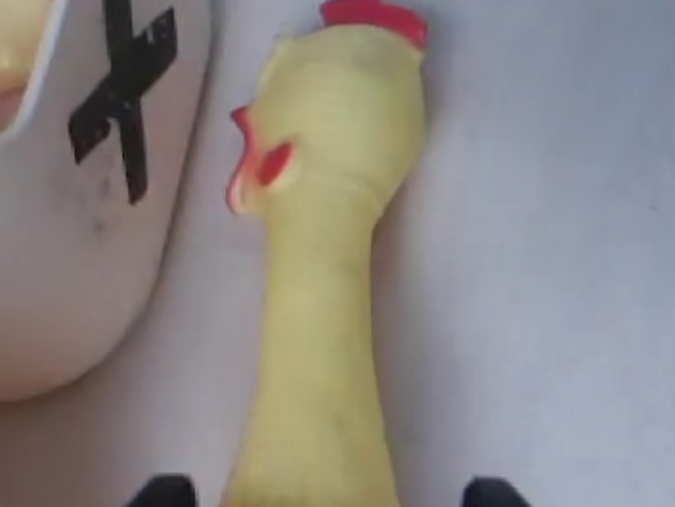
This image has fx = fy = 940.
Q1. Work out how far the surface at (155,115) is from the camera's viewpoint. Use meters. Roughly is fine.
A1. It's 0.25 meters away.

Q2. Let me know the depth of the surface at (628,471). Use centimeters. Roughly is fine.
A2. The surface at (628,471) sits about 23 centimeters away.

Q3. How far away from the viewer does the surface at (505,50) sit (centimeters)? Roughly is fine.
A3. The depth is 28 centimeters.

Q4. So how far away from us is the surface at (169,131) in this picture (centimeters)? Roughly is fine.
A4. 26 centimeters.

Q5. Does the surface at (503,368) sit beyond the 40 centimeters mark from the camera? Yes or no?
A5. No.

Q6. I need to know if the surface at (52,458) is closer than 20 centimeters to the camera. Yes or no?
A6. No.

